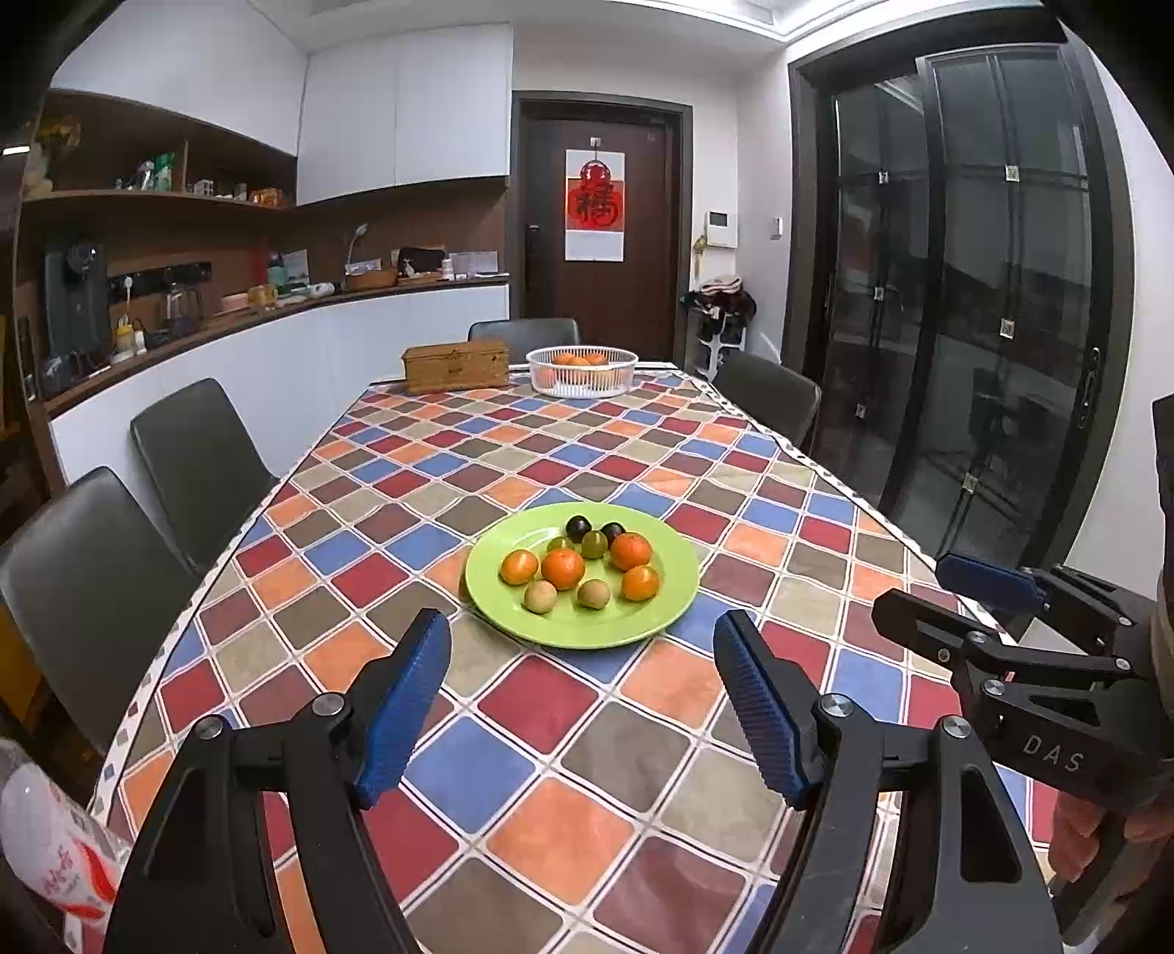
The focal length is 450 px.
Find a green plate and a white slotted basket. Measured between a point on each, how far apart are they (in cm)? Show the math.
Green plate: at (679, 580), depth ≈ 40.6 cm
White slotted basket: at (582, 371), depth ≈ 96.3 cm
Offset in the image plane ≈ 36.6 cm
Depth offset = 96.3 - 40.6 = 55.7 cm
Distance = √(offset in the image plane² + depth offset²) = √(36.6² + 55.7²) = 66.6 cm
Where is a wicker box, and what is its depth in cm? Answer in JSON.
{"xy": [456, 365], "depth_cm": 100.4}
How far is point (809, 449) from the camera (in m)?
1.998
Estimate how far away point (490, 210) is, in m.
1.885
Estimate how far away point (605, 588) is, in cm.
38.9
